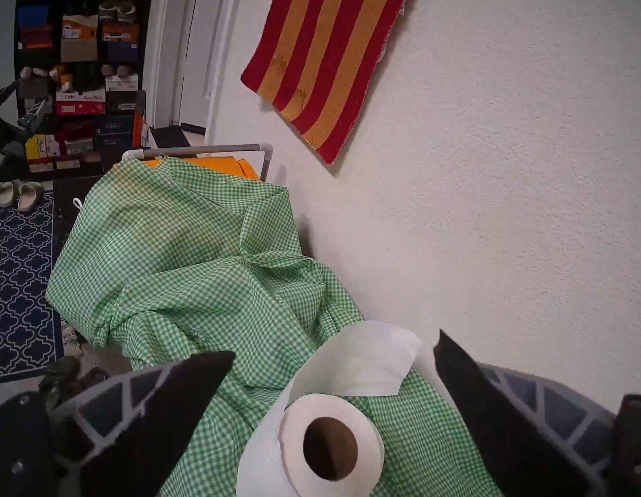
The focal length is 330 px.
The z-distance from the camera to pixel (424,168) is 0.436 metres.
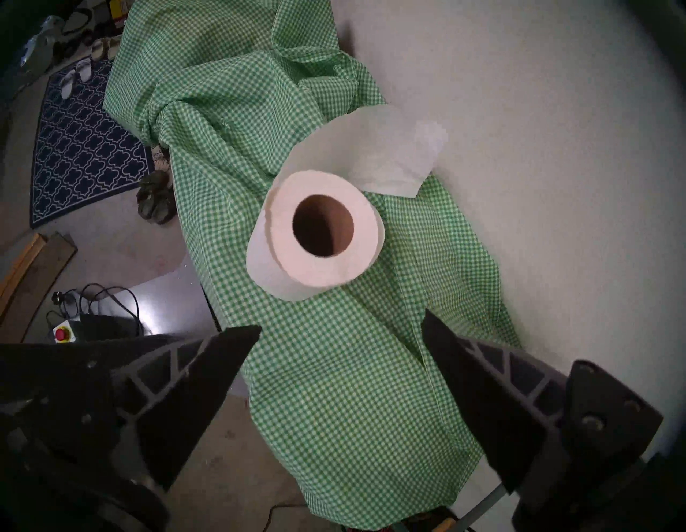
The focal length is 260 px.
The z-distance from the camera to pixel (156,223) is 1.164 metres.
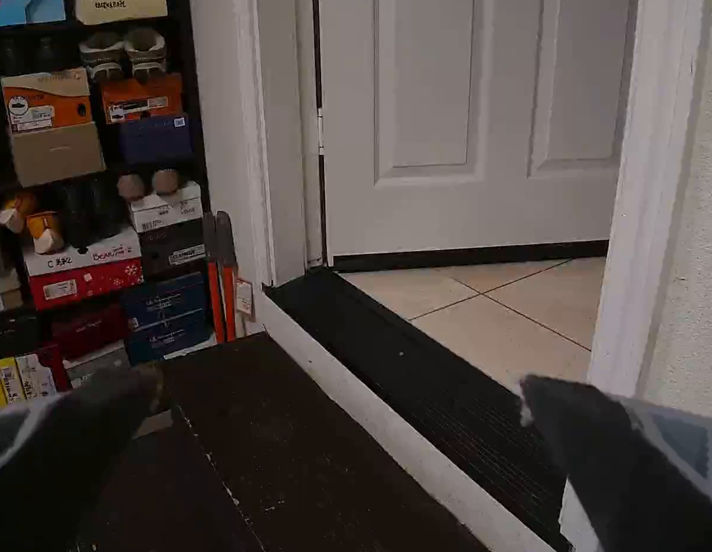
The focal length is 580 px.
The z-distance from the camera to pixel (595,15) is 1.129 metres.
